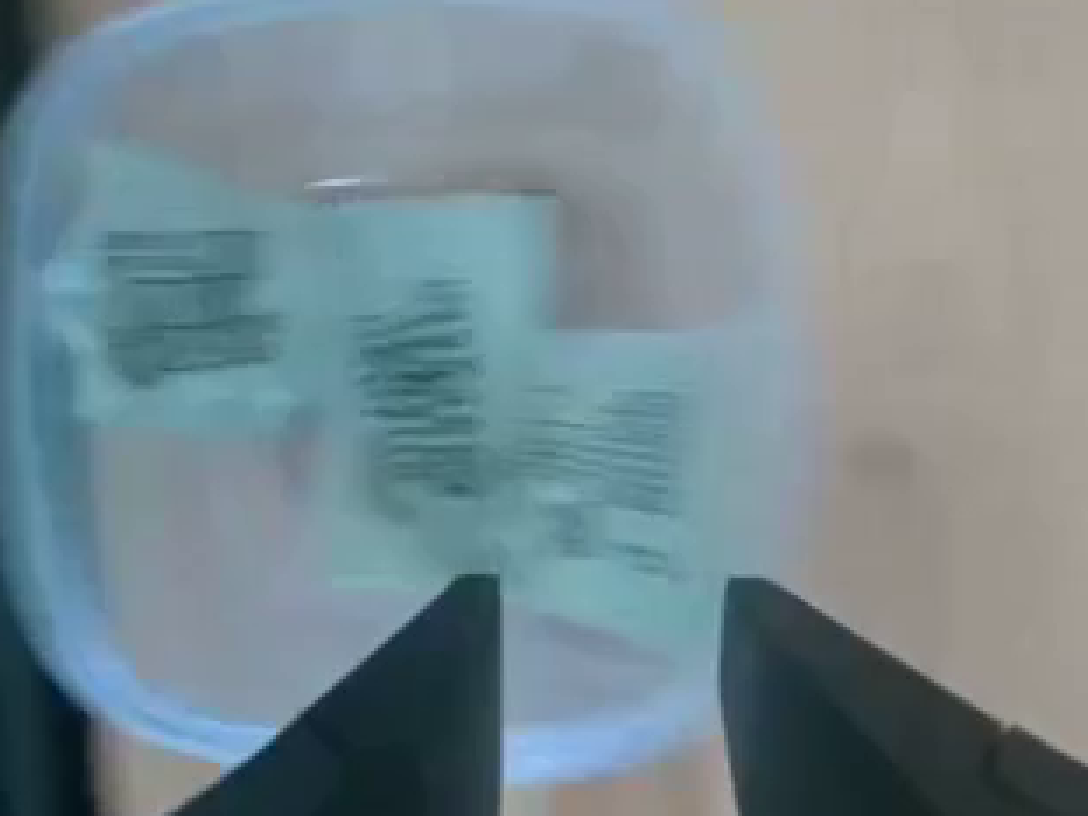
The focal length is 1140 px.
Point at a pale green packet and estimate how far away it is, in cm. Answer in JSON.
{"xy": [176, 267], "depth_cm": 12.6}
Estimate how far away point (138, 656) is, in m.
0.17
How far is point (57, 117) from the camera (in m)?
0.11
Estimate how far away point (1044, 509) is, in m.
0.16
